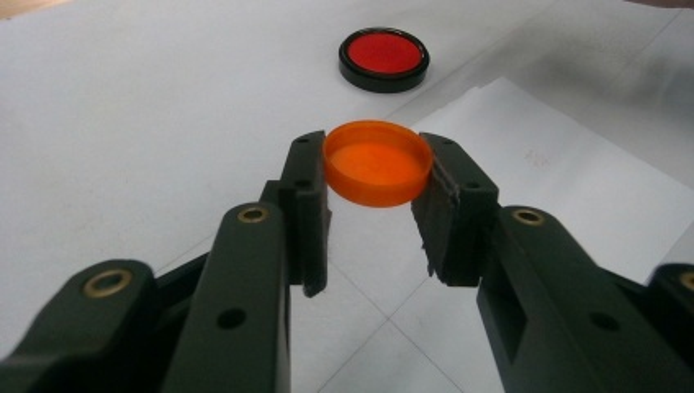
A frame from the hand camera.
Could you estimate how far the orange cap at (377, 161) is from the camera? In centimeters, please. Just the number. 11.1
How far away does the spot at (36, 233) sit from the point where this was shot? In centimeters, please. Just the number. 18.1
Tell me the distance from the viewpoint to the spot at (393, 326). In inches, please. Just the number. 6.4
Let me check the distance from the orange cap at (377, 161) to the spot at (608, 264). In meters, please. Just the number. 0.156
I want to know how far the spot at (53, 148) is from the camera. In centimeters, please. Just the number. 21.5
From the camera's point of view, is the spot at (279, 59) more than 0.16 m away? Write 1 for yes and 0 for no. 1
